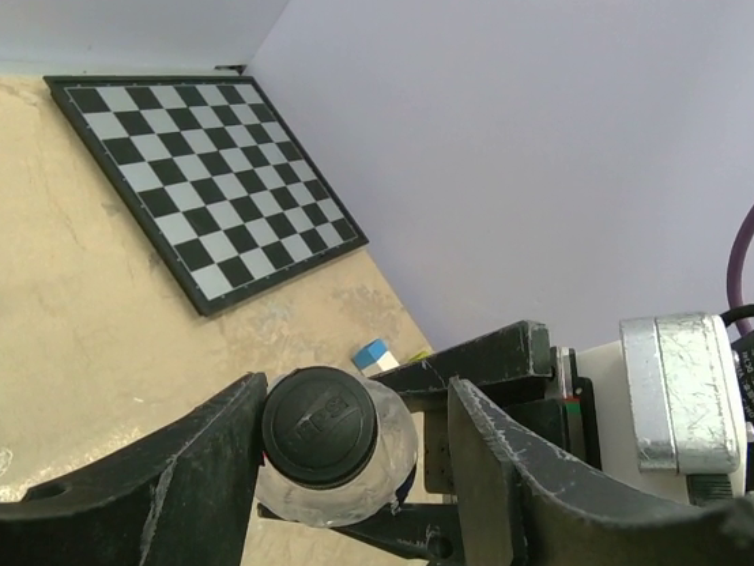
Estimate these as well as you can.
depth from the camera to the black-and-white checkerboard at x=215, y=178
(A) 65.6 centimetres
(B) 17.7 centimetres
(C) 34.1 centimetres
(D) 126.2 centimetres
(A)

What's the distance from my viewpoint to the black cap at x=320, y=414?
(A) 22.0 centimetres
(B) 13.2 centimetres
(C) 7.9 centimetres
(B)

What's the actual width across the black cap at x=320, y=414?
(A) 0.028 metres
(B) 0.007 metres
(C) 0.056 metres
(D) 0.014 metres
(A)

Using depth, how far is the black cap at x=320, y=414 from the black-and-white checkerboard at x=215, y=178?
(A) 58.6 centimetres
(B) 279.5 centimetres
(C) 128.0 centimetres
(A)

